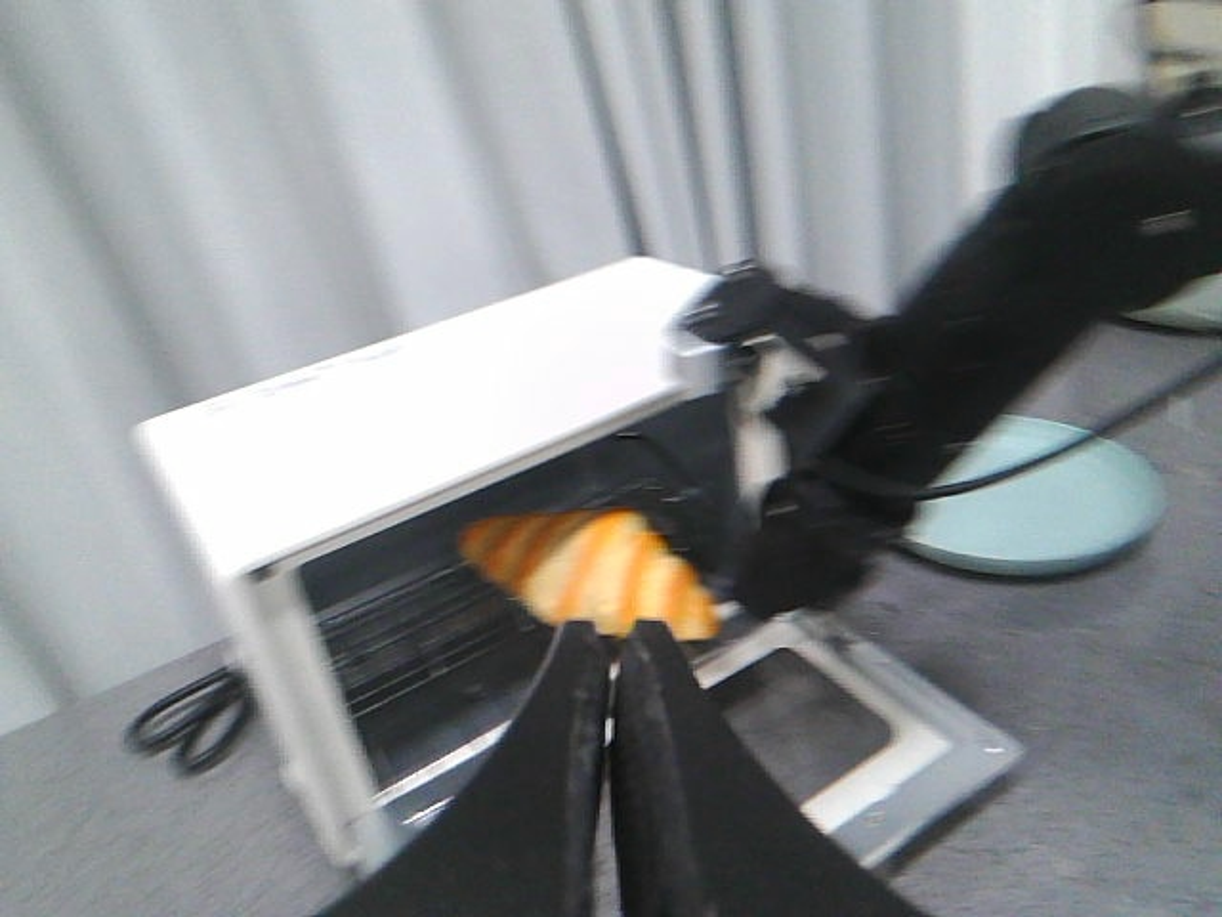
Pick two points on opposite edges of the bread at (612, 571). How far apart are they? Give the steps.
True size: about 12.7 cm
Opposite edges: (472, 564), (695, 576)
Apparent size = sqrt((695 - 472)^2 + (576 - 564)^2) = 223 px
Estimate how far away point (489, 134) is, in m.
0.70
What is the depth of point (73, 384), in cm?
58.0
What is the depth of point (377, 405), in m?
0.49
